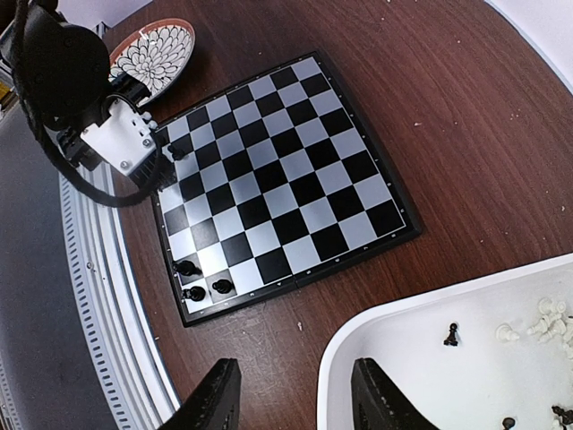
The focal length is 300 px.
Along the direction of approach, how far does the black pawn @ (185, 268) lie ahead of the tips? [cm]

21.2 cm.

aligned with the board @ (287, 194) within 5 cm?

Yep.

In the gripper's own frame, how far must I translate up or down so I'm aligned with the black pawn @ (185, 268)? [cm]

Down 10.2 cm.

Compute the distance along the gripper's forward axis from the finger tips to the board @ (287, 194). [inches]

9.8 in.

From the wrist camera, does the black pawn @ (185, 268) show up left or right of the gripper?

Left.

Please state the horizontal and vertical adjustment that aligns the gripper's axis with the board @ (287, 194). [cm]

Left 0.6 cm, down 2.8 cm.

